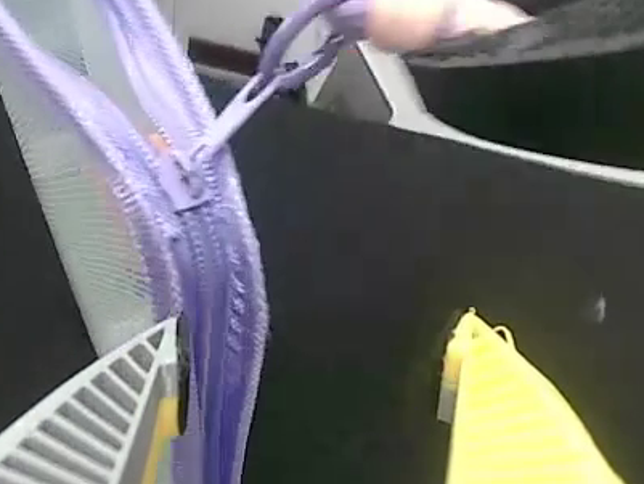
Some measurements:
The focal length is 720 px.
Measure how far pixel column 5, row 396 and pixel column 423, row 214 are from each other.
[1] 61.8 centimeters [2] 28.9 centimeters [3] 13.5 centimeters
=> [2]
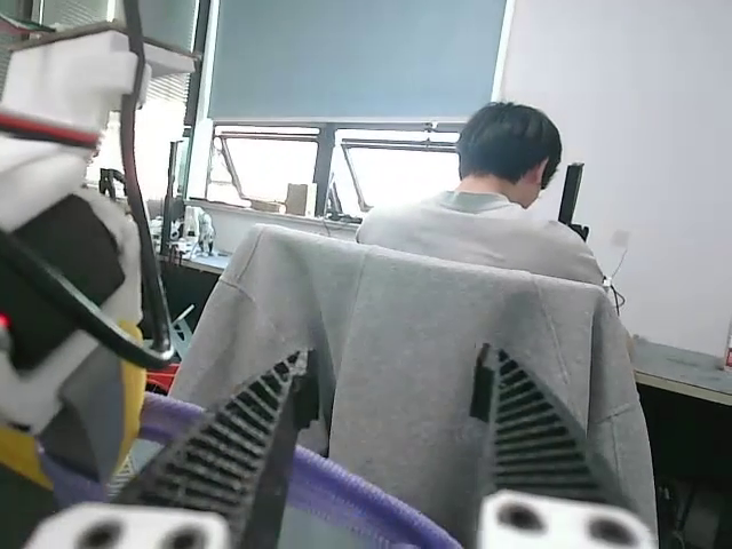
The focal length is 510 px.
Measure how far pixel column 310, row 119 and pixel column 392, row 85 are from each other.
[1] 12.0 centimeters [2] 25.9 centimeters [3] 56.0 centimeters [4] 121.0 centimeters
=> [3]
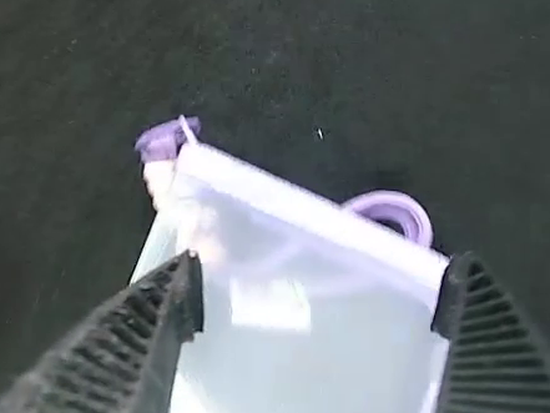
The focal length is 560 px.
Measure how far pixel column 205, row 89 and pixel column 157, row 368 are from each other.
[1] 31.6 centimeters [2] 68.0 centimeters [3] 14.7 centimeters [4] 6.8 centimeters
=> [3]
